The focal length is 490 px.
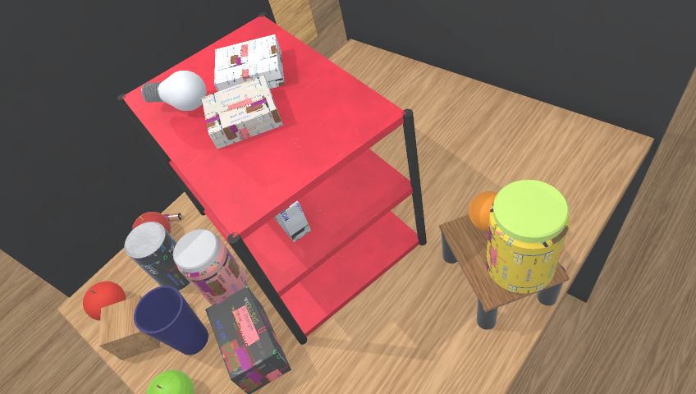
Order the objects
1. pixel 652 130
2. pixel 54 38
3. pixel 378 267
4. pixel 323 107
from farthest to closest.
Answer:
pixel 54 38 > pixel 652 130 > pixel 378 267 > pixel 323 107

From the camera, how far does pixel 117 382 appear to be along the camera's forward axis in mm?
1452

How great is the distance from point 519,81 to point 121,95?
701mm

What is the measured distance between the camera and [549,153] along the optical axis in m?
0.86

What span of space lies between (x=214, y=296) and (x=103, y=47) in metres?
0.62

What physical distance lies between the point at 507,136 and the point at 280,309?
53.3 centimetres

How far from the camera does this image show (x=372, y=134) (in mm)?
569

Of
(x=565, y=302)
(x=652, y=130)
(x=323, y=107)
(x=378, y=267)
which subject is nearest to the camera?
(x=323, y=107)

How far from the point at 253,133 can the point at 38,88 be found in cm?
62.5

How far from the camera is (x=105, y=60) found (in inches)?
41.04

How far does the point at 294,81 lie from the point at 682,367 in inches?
47.03

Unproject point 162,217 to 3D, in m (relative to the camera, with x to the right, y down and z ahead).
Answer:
(-0.332, 0.037, 0.878)

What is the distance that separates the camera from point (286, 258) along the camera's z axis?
2.142 feet

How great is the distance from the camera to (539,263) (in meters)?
0.57

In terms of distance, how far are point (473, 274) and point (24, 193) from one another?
926 mm

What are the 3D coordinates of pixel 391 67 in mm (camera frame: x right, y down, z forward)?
(95, -285, 1086)

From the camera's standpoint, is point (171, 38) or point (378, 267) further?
point (171, 38)

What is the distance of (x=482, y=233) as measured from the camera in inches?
27.82

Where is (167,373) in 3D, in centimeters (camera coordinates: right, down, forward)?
(-25.4, 24.7, 69.1)

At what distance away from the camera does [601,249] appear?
114.2 cm

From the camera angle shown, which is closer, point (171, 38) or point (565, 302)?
point (171, 38)

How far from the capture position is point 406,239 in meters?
0.80

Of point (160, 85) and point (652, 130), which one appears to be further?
point (652, 130)
